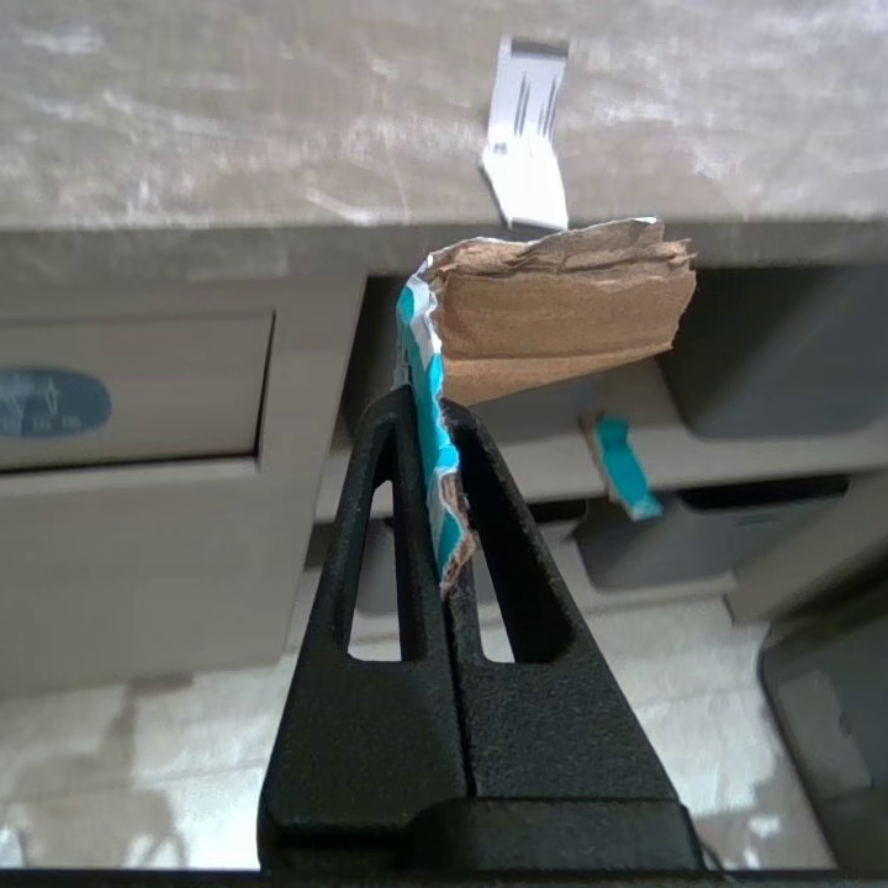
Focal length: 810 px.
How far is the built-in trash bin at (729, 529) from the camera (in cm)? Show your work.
True size ≈ 31.6 cm
Endpoints: (580, 551), (813, 517)
Size in the image = √((813 - 580)² + (551 - 517)²) = 235 px
Distance from the camera = focal length × true size / size in the image = 810 × 31.6 / 235 = 108.9 cm
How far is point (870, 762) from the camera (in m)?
1.048
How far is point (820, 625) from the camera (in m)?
1.140
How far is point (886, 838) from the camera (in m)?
1.031
